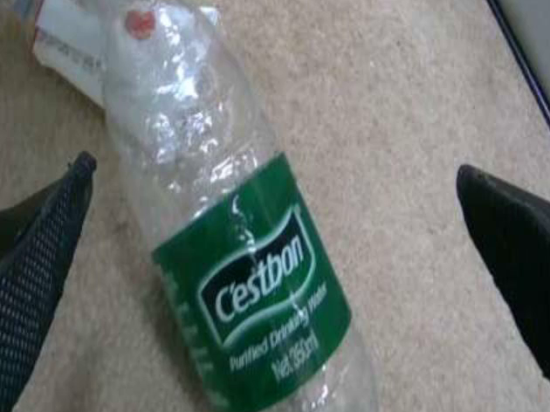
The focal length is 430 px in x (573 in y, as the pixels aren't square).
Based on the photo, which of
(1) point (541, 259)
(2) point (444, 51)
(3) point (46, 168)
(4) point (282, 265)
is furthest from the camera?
(2) point (444, 51)

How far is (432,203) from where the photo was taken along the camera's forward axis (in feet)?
1.116

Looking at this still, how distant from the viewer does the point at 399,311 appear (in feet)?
0.889

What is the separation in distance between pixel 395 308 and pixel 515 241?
0.579 feet

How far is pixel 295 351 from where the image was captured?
146 mm

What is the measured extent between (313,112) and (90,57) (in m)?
0.163

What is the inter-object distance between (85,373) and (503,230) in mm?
148

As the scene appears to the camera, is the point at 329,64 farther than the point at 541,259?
Yes

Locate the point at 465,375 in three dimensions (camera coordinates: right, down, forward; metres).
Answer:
(0.122, 0.082, 0.286)

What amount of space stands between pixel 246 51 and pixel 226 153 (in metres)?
0.143

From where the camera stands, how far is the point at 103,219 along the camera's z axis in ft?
0.609

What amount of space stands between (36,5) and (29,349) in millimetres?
122

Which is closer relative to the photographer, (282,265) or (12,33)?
(282,265)

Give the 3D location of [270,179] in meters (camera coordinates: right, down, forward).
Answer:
(-0.002, -0.007, 0.152)

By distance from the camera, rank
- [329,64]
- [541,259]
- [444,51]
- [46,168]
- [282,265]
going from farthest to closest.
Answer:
1. [444,51]
2. [329,64]
3. [46,168]
4. [282,265]
5. [541,259]

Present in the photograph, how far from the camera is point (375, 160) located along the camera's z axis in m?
0.319

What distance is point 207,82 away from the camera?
0.502ft

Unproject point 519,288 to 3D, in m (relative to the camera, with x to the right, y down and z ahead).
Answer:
(0.054, 0.014, 0.099)

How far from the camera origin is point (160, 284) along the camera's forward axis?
7.45 inches

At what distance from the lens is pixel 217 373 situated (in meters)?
0.150

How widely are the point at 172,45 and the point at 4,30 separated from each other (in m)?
0.094

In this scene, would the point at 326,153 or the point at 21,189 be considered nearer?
the point at 21,189

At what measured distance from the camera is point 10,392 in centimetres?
8.1
